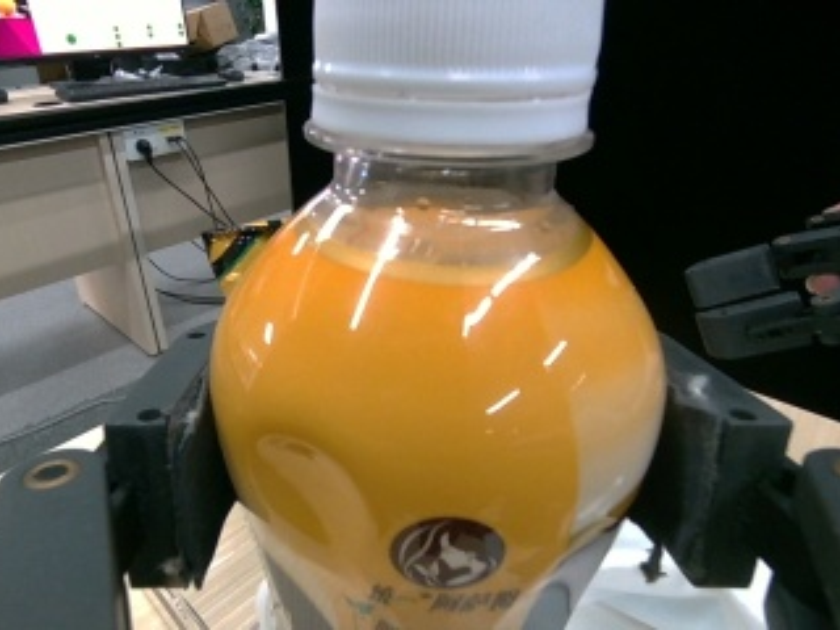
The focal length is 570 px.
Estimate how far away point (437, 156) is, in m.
0.061
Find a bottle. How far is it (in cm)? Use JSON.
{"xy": [437, 363], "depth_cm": 6.0}
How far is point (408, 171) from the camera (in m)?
0.063
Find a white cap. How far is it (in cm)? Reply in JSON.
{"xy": [450, 72], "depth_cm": 5.6}
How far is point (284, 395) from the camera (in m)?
0.064
